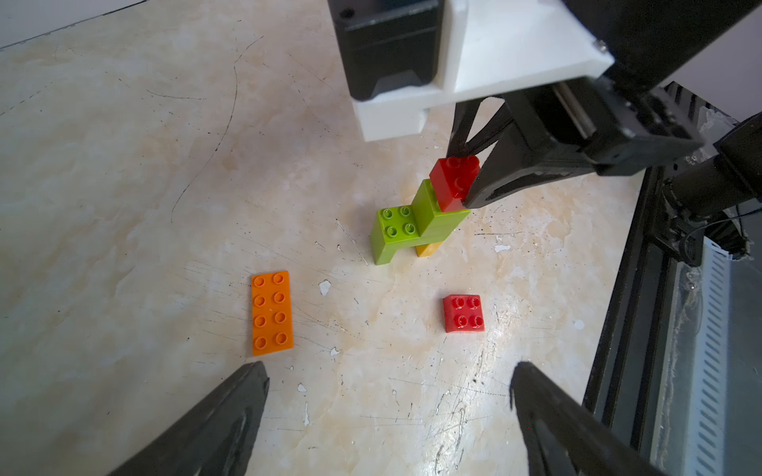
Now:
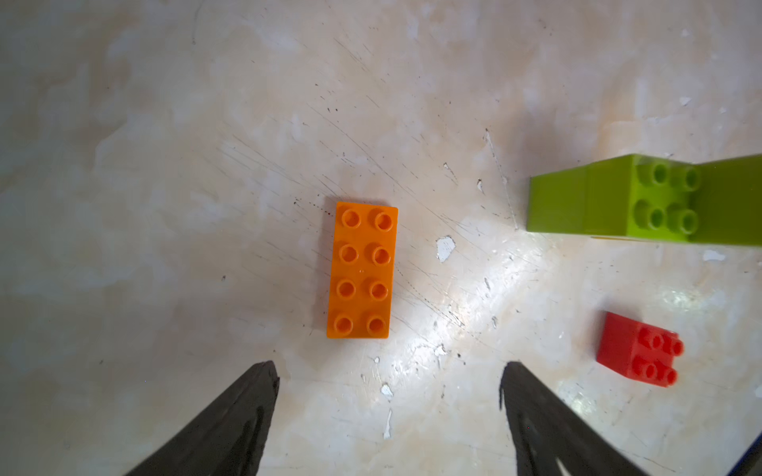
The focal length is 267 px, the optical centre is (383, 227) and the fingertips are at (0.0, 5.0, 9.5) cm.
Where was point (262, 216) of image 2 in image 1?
[210, 297]
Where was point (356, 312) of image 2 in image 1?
[268, 333]
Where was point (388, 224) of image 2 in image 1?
[282, 279]
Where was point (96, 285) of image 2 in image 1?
[110, 362]
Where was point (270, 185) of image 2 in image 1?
[214, 279]
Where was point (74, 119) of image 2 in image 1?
[106, 273]
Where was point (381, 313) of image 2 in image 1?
[284, 329]
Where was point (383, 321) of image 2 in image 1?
[286, 334]
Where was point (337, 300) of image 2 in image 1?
[256, 329]
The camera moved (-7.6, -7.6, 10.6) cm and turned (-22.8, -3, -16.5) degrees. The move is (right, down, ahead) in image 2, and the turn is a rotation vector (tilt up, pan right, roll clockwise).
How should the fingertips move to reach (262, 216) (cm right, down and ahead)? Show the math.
Match in image 1: (210, 297)
Lens distortion: small, but non-square pixels can throw off triangulation
Estimated depth ~ 13.3 cm
Right of the camera = (x - centre x) * depth / focal length = (262 - 383) * 13.3 / 267 = -6.0 cm
Down from the camera = (y - centre y) * depth / focal length = (216 - 227) * 13.3 / 267 = -0.5 cm
From the fingertips = (right, down, depth) - fingertips = (-6.0, -0.5, 13.3) - (0.0, 5.0, 9.5) = (-6.0, -5.5, 3.8) cm
Is that point where the fingertips would close? no
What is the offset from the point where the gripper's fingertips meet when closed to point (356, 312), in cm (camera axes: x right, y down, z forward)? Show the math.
Match in image 1: (268, 333)
Lens distortion: small
Without the rotation = (268, 333) rotated by (22.8, 3, 16.5) degrees = (281, 190)
Parallax in y = 190 - 312 = -122 px
Pixels from centre = 190 - 227 = -37 px
Depth = (focal length * move down - pixels from centre * move ahead) / parallax = (267 * (-7.6) - (-37) * 10.6) / (-122) = (-2029.2 - (-392.2)) / (-122) = -1637 / (-122) = 13.4 cm
Right of the camera ~ -1.4 cm
Down from the camera ~ 4.0 cm
From the fingertips = (right, down, depth) - fingertips = (-1.4, 4.0, 13.4) - (0.0, 5.0, 9.5) = (-1.4, -1.0, 3.9) cm
Is that point where the fingertips would close? no
